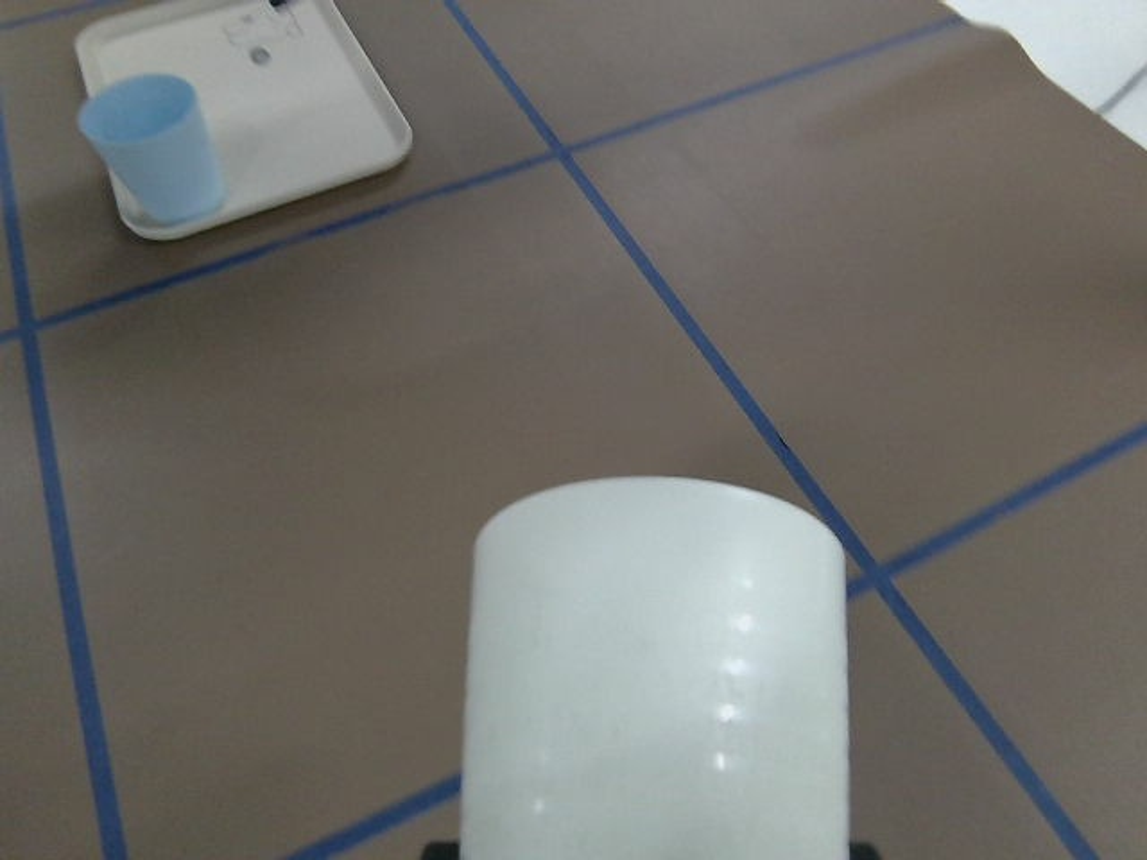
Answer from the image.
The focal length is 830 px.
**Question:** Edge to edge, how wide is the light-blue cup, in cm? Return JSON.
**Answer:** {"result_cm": 6.7}

